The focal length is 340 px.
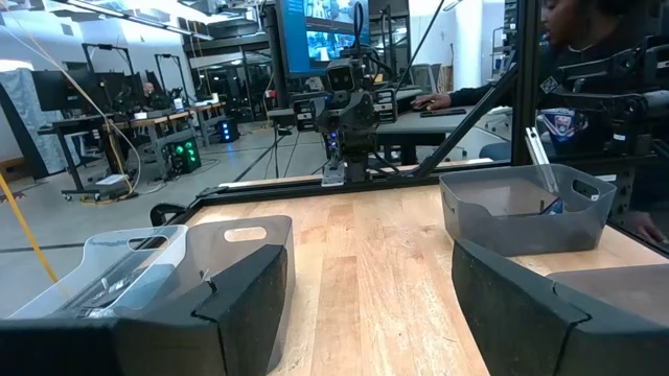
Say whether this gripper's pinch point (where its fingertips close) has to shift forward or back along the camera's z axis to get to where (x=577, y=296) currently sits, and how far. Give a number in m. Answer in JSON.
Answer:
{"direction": "back", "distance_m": 0.041}

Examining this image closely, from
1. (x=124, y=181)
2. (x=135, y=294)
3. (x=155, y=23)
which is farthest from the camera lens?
(x=155, y=23)

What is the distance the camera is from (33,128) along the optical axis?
410.9 centimetres

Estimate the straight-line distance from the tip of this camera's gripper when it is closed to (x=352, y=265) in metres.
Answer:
0.385

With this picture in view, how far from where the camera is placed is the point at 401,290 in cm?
41.6

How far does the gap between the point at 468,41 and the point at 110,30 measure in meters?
4.883

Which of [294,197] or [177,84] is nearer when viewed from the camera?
[294,197]

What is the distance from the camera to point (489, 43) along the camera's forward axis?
447.9 centimetres

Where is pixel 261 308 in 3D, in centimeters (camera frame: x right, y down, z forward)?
(-1.8, 2.8, 8.0)

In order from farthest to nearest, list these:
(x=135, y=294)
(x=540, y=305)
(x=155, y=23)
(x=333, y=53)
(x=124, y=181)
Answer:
(x=155, y=23) > (x=124, y=181) > (x=333, y=53) > (x=135, y=294) > (x=540, y=305)

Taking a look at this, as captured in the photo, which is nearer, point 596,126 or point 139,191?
point 596,126

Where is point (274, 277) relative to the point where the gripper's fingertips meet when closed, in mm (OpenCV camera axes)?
(-27, 3, -22)

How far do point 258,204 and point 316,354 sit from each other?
482 mm

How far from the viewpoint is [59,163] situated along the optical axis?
432.1 cm

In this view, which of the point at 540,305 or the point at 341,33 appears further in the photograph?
the point at 341,33

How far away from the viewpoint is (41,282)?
7.405 ft

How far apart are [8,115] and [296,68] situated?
15.277ft

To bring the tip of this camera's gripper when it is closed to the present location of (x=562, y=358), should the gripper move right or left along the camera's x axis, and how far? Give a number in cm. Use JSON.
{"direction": "right", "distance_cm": 3.1}

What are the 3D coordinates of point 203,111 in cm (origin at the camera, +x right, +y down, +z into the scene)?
(-199.8, -120.0, 502.0)

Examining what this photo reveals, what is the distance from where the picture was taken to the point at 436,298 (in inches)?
15.58

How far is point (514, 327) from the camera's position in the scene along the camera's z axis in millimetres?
74

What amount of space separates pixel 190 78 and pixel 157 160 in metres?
1.863

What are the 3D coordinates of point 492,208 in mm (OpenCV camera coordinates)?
(256, 27, 555)

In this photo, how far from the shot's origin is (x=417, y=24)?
14.095 ft

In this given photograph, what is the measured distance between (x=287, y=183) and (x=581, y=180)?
23.81 inches

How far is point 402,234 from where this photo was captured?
55.6 centimetres

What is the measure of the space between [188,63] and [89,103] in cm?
170.1
